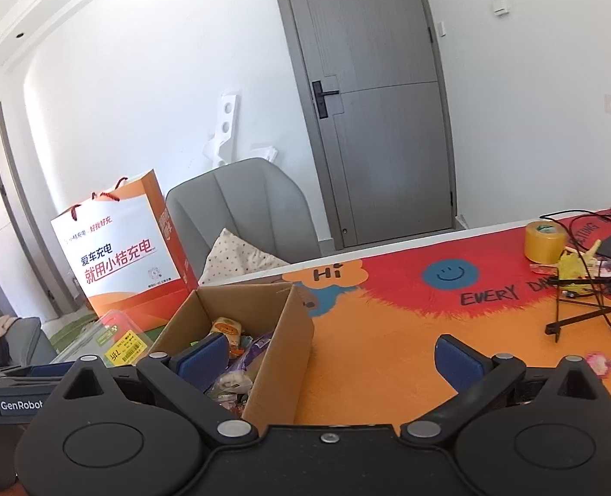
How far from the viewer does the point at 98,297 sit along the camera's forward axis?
50.5 cm

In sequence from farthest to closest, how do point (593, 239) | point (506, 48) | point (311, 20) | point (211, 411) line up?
1. point (311, 20)
2. point (506, 48)
3. point (593, 239)
4. point (211, 411)

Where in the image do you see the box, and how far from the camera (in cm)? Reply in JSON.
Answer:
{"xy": [277, 362], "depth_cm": 30.1}

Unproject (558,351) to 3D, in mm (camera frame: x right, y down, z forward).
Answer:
(305, 125, 287)

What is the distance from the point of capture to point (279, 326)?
1.058 ft

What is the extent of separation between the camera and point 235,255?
3.252 ft

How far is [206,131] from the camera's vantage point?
1876 millimetres

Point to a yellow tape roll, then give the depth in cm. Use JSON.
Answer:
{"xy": [545, 241], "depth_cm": 41.9}

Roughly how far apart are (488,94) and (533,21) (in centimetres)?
53.1

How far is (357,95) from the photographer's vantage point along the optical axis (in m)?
1.747

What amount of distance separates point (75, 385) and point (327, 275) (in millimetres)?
528

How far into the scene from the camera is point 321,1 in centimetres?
149.1

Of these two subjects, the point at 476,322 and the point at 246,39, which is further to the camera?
the point at 246,39

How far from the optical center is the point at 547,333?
0.307 m

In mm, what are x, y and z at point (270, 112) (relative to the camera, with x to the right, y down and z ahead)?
(-220, -812, 1821)

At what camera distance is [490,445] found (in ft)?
0.145

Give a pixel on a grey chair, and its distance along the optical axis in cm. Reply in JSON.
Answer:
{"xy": [242, 206], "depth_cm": 104.7}

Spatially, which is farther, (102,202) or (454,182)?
(454,182)

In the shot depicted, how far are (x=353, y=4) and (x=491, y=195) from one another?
1351 mm

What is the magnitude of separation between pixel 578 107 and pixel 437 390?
90.3 centimetres
